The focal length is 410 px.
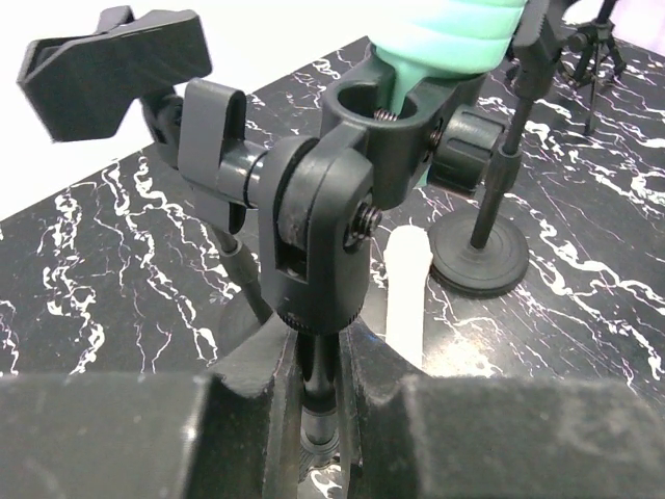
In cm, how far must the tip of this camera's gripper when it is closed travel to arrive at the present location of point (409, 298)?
25.4

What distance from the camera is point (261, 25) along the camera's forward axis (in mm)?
606

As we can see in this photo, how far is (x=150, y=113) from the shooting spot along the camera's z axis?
0.195 m

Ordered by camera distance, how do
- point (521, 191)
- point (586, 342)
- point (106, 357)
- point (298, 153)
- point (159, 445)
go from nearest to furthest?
point (159, 445), point (298, 153), point (586, 342), point (106, 357), point (521, 191)

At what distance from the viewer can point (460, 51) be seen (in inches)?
3.22

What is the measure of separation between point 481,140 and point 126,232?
525mm

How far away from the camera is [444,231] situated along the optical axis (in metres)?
0.447

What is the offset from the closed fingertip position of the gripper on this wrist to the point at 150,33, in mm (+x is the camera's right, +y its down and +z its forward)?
(-70, -108, 16)

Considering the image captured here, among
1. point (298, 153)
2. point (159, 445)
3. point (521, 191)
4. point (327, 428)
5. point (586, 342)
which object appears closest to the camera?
point (159, 445)

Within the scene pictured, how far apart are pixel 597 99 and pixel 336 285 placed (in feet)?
2.161

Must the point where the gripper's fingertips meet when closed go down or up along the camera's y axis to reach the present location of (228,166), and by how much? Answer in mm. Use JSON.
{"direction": "up", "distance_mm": 33}

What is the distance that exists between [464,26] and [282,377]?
0.076 meters

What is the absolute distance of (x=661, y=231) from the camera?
0.436 m

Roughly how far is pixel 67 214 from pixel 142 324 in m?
0.228

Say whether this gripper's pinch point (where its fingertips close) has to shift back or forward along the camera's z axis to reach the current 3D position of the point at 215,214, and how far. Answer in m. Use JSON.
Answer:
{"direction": "back", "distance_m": 0.068}

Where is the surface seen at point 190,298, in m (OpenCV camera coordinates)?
(-0.150, 0.051, 0.453)

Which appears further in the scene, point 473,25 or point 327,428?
point 327,428

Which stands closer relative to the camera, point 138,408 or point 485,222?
point 138,408

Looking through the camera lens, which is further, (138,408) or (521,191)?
(521,191)

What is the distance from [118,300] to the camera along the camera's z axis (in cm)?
46.2

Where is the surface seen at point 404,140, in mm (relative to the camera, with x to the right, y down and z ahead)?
(15, -20, 74)

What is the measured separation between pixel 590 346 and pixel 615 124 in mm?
331

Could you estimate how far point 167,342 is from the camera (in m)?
0.426

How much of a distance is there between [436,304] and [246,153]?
0.376m

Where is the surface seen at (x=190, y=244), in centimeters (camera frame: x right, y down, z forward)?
(-16.4, -1.0, 49.6)

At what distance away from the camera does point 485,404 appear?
3.3cm

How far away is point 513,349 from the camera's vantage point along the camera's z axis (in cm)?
38.3
